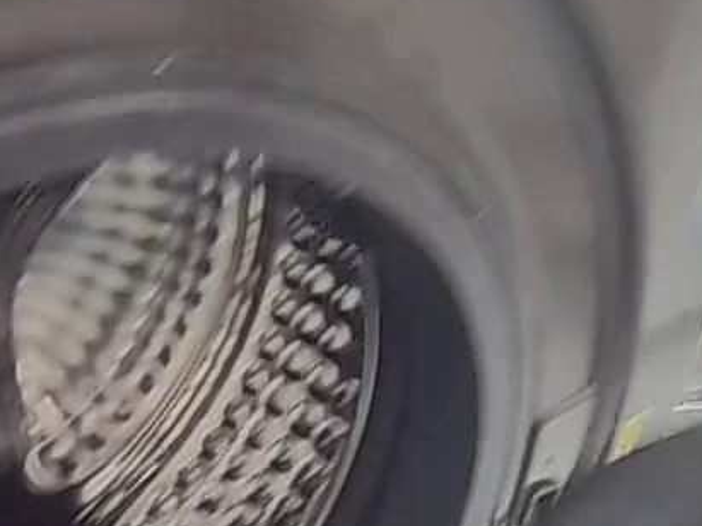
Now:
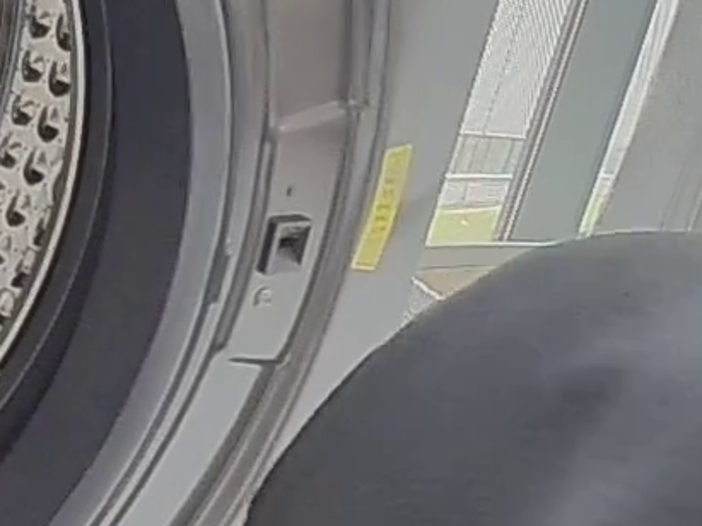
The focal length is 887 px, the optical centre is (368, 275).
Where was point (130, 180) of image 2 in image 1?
[412, 456]
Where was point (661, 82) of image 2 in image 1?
out of view
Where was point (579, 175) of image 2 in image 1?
out of view
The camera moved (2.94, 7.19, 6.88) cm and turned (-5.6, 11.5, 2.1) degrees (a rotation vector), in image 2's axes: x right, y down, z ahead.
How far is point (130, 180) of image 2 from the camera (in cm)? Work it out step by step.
In image 1: (412, 456)
Lens distortion: small
Without the rotation = (412, 456) rotated by (5.6, -11.5, -2.1) degrees = (239, 370)
Parallax in y = 370 − 180 = 190 px
Pixels from centre = 370 − 275 = 95 px
Depth = (focal length × move down − pixels from centre × move ahead) ÷ parallax = (887 × 7.19 − 95 × 6.88) ÷ 190 = (6377.53 − 653.6) ÷ 190 = 5723.93 ÷ 190 = 30.1 cm
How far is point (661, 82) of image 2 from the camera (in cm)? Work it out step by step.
In image 1: out of view, so can't triangulate
Depth ≈ 203.8 cm
